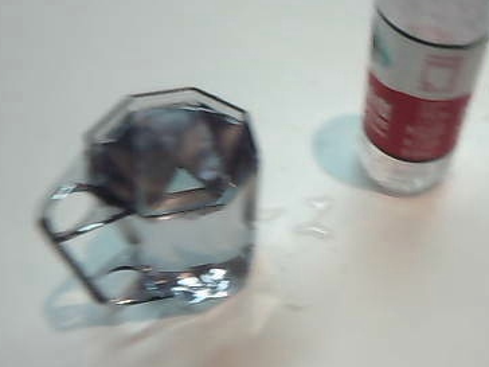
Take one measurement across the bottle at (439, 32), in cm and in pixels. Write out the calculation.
Actual span ≈ 6.2 cm
Edge pixels: (373, 20), (488, 42)
Apparent span = √((488 - 373)² + (42 - 20)²) = 117 px
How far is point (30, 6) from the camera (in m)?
0.49
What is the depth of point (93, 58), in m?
0.47
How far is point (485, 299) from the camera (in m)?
0.37
